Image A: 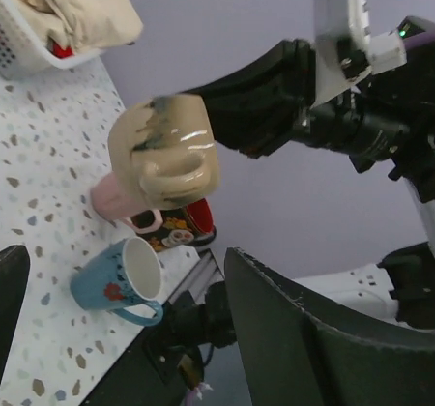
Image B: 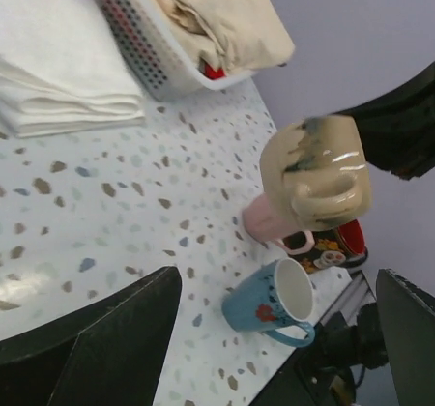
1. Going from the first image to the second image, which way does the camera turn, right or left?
left
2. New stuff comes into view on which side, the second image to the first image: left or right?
right
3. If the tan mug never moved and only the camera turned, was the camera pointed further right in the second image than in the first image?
no
